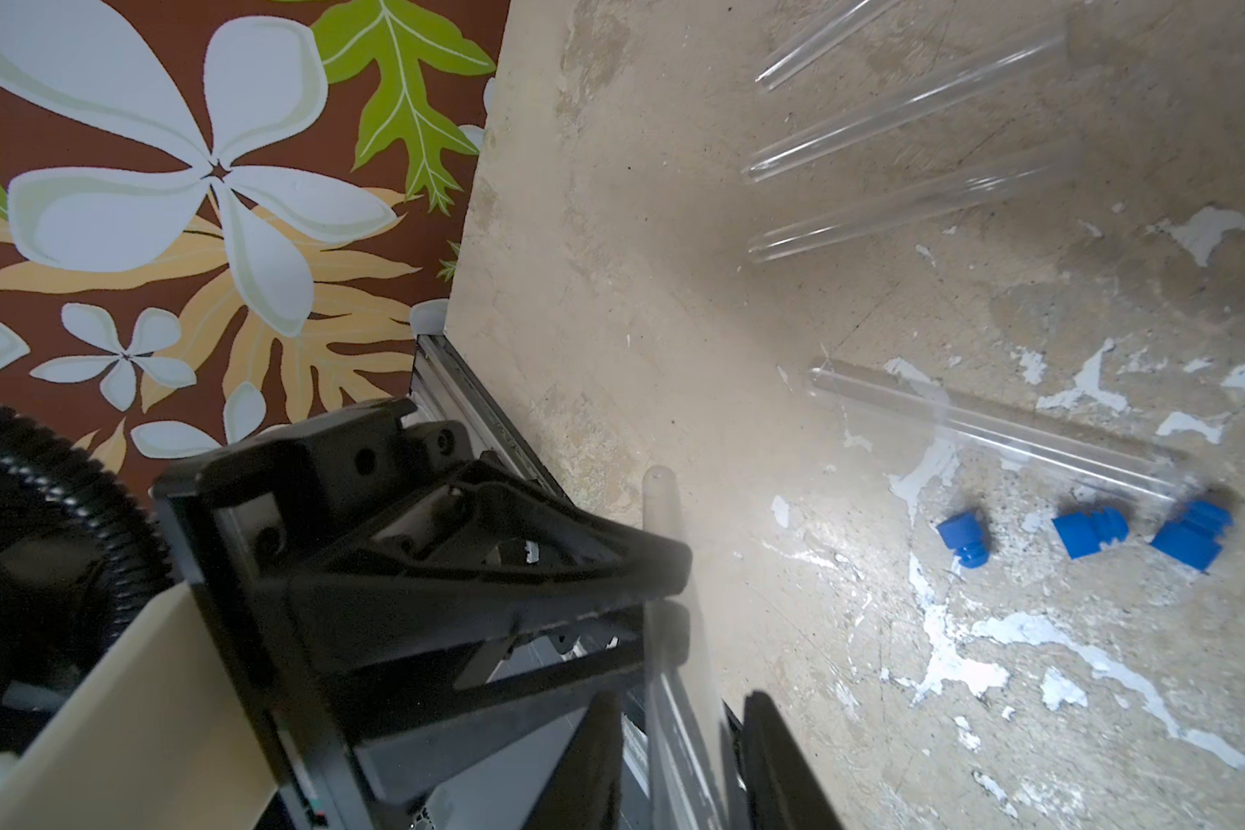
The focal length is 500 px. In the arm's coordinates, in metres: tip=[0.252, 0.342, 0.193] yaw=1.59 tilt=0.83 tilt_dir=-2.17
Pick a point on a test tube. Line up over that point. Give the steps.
Test tube: pixel (1124, 473)
Where the gripper would land: (680, 722)
Offset right in the picture ~ 0.063 m
Offset up in the picture ~ 0.038 m
Picture right, in the arm's axes = (cos(yaw), sin(yaw)) = (cos(1.59), sin(1.59)) = (-0.019, 1.000)
Picture up, in the arm's axes = (-sin(yaw), cos(yaw)) = (-1.000, -0.019)
Move = offset right * picture right + offset up * picture up = 0.063 * (-0.019, 1.000) + 0.038 * (-1.000, -0.019) = (-0.039, 0.062) m
Target = tip + move = (0.252, 0.342) + (-0.039, 0.062) = (0.213, 0.404) m
Length of the move = sqrt((-0.039)**2 + 0.062**2) = 0.073 m
Lined up already (within 0.02 m)? 0.073 >= 0.02, so no
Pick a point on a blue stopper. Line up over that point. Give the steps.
Blue stopper: pixel (1188, 535)
Where the gripper would land: (680, 722)
Offset right in the picture ~ 0.079 m
Offset up in the picture ~ 0.019 m
Picture right, in the arm's axes = (cos(yaw), sin(yaw)) = (cos(1.59), sin(1.59)) = (-0.019, 1.000)
Picture up, in the arm's axes = (-sin(yaw), cos(yaw)) = (-1.000, -0.019)
Move = offset right * picture right + offset up * picture up = 0.079 * (-0.019, 1.000) + 0.019 * (-1.000, -0.019) = (-0.021, 0.079) m
Target = tip + move = (0.252, 0.342) + (-0.021, 0.079) = (0.231, 0.421) m
Length of the move = sqrt((-0.021)**2 + 0.079**2) = 0.082 m
Lined up already (within 0.02 m)? 0.082 >= 0.02, so no
